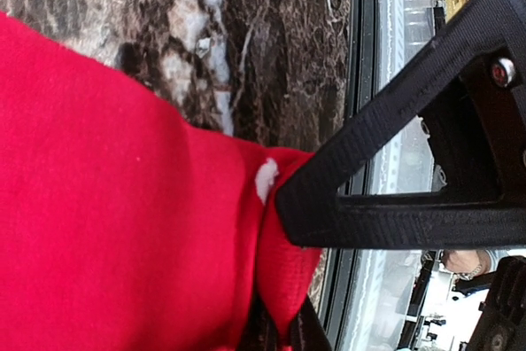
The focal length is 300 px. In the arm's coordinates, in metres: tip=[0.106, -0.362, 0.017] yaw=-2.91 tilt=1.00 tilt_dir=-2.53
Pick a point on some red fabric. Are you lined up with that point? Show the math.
Red fabric: pixel (140, 237)
Where the gripper would land, going straight down: (279, 302)
Gap right in the image ≈ -0.046 m
Gap up in the image ≈ 0.041 m
Image right, in the arm's axes = (cos(yaw), sin(yaw)) = (cos(-2.91), sin(-2.91)) = (-0.973, -0.230)
Image up, in the arm's axes = (-sin(yaw), cos(yaw)) = (0.230, -0.973)
Move = gap right × image right + gap up × image up = -0.046 × (-0.973, -0.230) + 0.041 × (0.230, -0.973) = (0.054, -0.029) m
Target = tip + move = (0.106, -0.362) + (0.054, -0.029) = (0.160, -0.391) m
Length of the move = √(0.054² + (-0.029)²) = 0.061 m
Lined up (within 0.02 m)? 0.061 ≥ 0.02, so no
